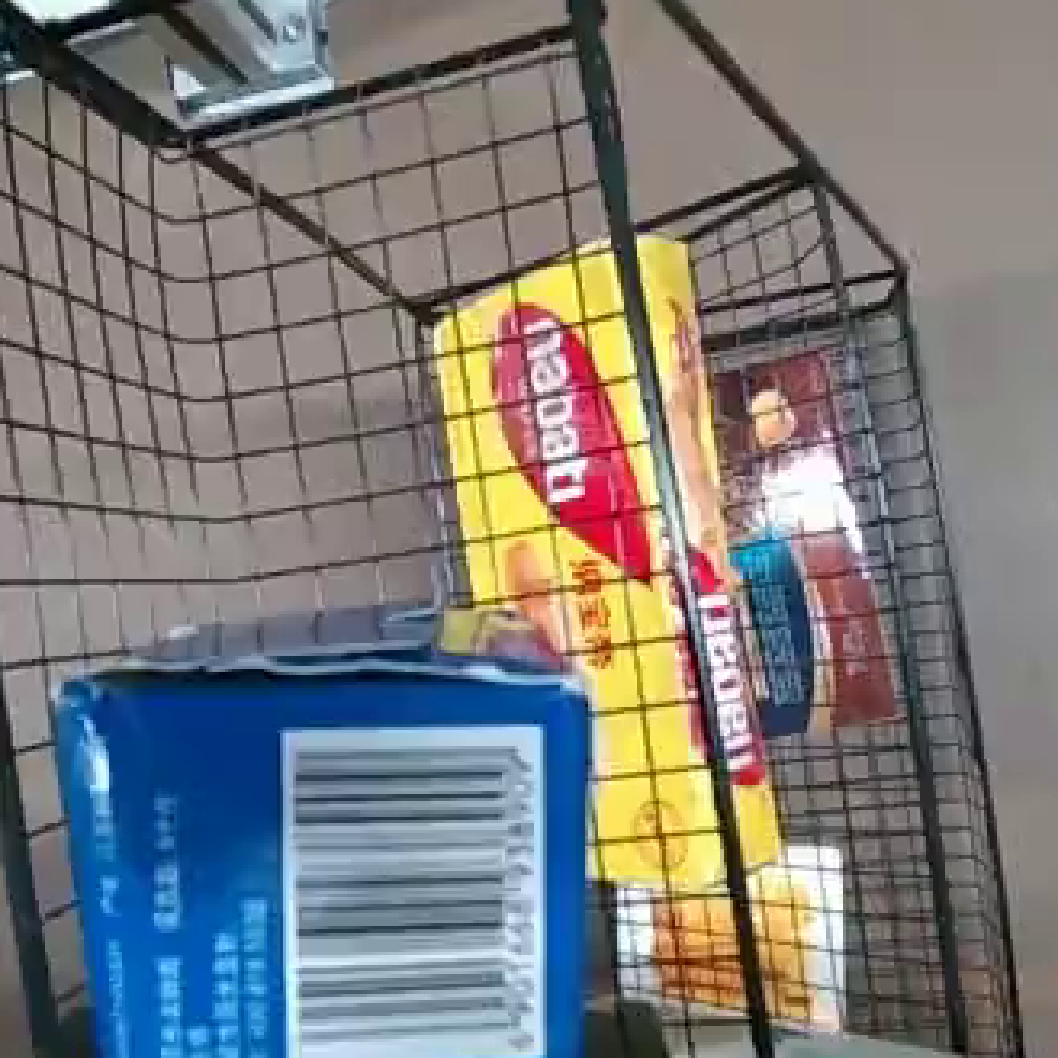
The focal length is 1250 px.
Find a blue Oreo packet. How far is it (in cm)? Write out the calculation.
Pixel: (326, 808)
Edge pixels: (94, 1019), (579, 1014)
Span in the image = √((579 − 94)² + (1019 − 1014)²) = 485 px
Actual span ≈ 4.4 cm
Distance from the camera = focal length × actual span / span in the image = 1250 × 4.4 / 485 = 11.3 cm
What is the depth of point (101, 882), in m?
0.107
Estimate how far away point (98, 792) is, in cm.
10.5
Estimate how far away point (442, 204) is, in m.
0.601
